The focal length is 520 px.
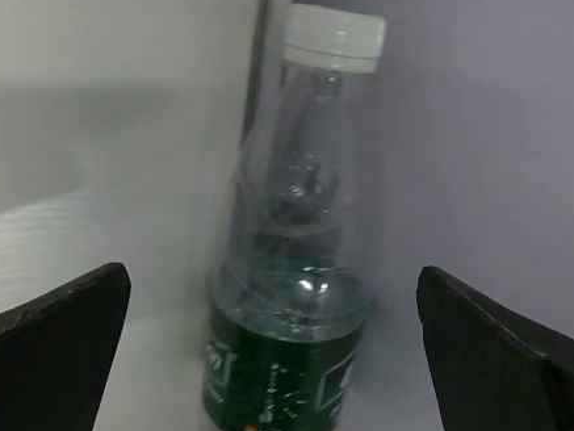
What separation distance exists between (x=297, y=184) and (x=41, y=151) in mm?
86

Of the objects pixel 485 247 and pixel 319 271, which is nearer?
pixel 485 247

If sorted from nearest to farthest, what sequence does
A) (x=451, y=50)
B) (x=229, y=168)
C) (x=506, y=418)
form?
(x=506, y=418) < (x=451, y=50) < (x=229, y=168)

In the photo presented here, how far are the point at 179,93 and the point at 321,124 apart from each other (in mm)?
50

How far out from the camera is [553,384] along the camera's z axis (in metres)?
0.07

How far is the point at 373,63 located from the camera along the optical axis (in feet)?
0.56

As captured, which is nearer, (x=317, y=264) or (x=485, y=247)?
(x=485, y=247)

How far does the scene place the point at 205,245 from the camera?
21.2 cm

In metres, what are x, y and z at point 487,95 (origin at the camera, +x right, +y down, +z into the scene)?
(0.061, -0.036, 0.154)

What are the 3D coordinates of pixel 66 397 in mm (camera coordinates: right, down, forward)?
(-48, 39, 111)

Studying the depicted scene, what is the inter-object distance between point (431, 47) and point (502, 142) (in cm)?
3.9

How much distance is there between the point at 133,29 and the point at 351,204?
0.10 m

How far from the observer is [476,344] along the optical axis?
0.332 ft

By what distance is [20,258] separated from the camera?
17.1cm

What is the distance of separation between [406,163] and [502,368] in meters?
0.10

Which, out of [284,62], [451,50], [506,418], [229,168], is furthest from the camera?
[229,168]

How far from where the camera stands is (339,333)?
7.46 inches

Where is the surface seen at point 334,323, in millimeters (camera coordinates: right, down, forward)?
(17, 39, 189)

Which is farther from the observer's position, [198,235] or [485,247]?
[198,235]

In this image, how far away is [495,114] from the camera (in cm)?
15.4

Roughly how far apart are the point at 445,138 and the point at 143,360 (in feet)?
0.50

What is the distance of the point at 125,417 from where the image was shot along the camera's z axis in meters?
0.23

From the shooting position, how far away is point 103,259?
0.617ft
